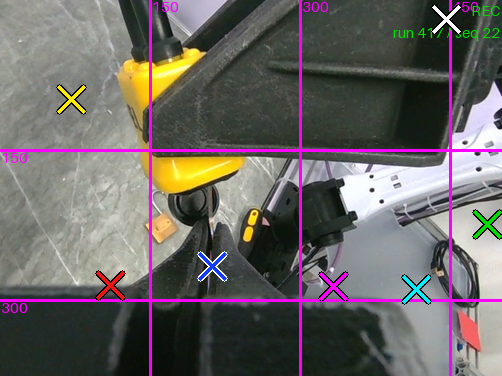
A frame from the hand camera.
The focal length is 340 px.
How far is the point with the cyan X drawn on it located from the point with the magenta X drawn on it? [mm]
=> 244 millimeters
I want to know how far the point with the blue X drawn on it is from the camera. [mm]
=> 96 millimeters
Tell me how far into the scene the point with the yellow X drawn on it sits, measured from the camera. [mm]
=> 463 millimeters
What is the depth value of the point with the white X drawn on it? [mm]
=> 90 millimeters
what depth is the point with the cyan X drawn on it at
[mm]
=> 720 millimeters
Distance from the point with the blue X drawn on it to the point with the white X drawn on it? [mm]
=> 90 millimeters
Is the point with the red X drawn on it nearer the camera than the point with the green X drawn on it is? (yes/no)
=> yes
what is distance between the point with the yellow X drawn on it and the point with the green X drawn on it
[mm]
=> 1045 millimeters
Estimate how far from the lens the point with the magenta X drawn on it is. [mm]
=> 591 millimeters
